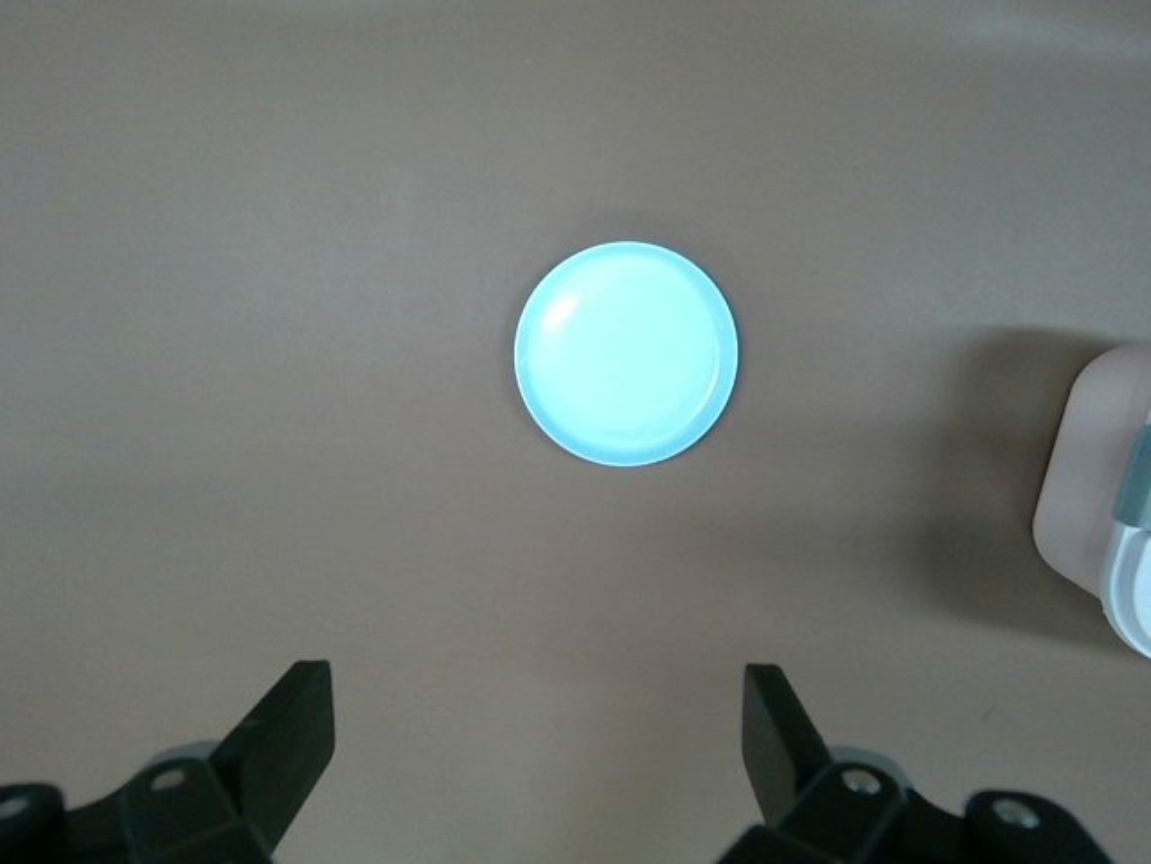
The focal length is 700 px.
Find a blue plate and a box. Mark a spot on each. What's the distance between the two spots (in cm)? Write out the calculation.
Blue plate: pixel (628, 353), depth: about 59.0 cm
Box: pixel (1079, 488), depth: about 52.0 cm
Gap across the image: about 35.3 cm
Depth gap = 59.0 - 52.0 = 7.0 cm
Total distance = sqrt(gap across the image^2 + depth gap^2) = sqrt(35.3^2 + 7.0^2) = 36.0 cm
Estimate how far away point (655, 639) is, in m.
0.629
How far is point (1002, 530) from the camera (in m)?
0.596
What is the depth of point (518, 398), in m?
0.609
